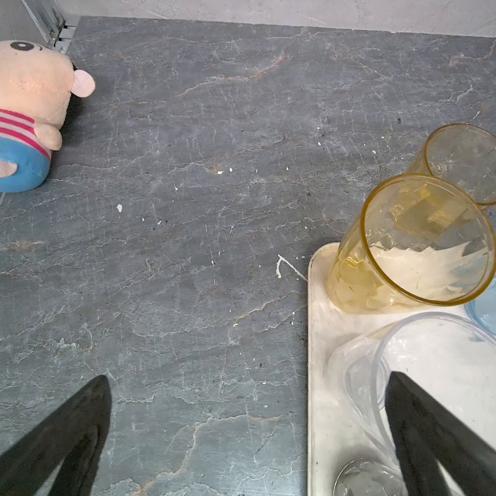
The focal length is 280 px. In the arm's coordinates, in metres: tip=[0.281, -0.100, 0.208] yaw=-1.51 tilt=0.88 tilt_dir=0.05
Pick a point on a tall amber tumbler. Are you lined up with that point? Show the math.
Tall amber tumbler: pixel (463, 153)
Going straight down, the gripper lands at: (245, 377)
Error right in the picture ≈ 0.221 m
Error up in the picture ≈ 0.189 m
Picture right, in the arm's axes = (cos(yaw), sin(yaw)) = (cos(-1.51), sin(-1.51)) = (0.061, -0.998)
Picture up, in the arm's axes = (-sin(yaw), cos(yaw)) = (0.998, 0.061)
Move = error right · picture right + error up · picture up = 0.221 · (0.061, -0.998) + 0.189 · (0.998, 0.061) = (0.202, -0.209) m
Goal = tip + move = (0.281, -0.100) + (0.202, -0.209) = (0.483, -0.309) m
Distance to move = √(0.202² + (-0.209)²) = 0.291 m
Lined up (within 0.02 m)? 0.291 ≥ 0.02, so no
